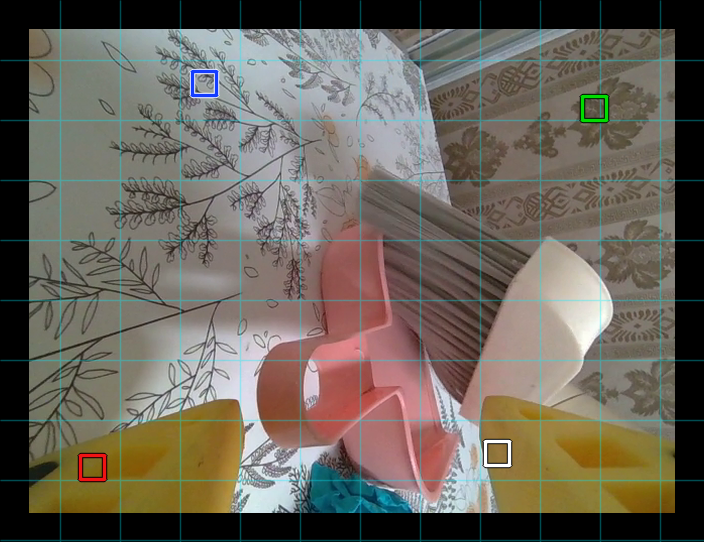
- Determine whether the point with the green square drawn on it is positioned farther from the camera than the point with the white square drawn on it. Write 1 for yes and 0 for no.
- 1
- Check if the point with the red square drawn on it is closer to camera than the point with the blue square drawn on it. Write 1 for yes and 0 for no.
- 1
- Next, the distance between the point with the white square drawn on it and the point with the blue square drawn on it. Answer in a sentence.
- It's about 0.148 metres.
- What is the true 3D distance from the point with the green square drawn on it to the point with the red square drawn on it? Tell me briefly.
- About 0.474 metres, straight-line.
